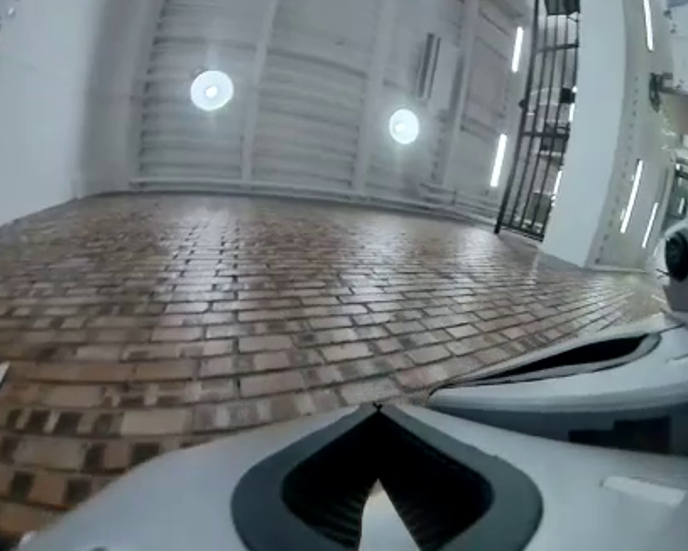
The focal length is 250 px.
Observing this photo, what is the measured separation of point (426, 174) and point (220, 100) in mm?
3656

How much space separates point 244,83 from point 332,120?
1.42 m

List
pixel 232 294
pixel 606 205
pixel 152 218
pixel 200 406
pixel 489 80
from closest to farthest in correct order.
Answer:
pixel 200 406 < pixel 232 294 < pixel 152 218 < pixel 606 205 < pixel 489 80

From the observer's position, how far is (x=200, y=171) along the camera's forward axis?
131.07 inches

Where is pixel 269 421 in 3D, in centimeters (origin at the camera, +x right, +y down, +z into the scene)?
(-12.0, 22.6, 36.1)

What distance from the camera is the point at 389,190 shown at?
443.0 cm

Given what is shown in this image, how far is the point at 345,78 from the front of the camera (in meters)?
3.52

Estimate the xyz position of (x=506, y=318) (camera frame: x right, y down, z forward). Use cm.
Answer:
(58.1, 15.5, 80.0)

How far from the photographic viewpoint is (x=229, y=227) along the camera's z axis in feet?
4.90

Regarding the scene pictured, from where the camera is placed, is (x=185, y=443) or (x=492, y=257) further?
(x=492, y=257)

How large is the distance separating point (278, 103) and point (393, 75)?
2012 millimetres

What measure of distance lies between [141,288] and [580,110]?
14.000 ft

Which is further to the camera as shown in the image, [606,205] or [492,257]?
[606,205]

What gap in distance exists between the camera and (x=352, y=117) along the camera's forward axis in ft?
12.46

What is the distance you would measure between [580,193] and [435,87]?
125.48 inches

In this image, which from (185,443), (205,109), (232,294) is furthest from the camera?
(205,109)

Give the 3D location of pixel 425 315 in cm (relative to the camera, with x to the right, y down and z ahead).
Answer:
(25.1, 12.4, 75.9)

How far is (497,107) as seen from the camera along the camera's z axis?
4.29m

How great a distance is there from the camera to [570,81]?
240.6 cm

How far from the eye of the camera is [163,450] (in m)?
0.28

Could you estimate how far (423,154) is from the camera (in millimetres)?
4366

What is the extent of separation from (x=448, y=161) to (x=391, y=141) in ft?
4.00

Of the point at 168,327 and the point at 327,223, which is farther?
the point at 327,223
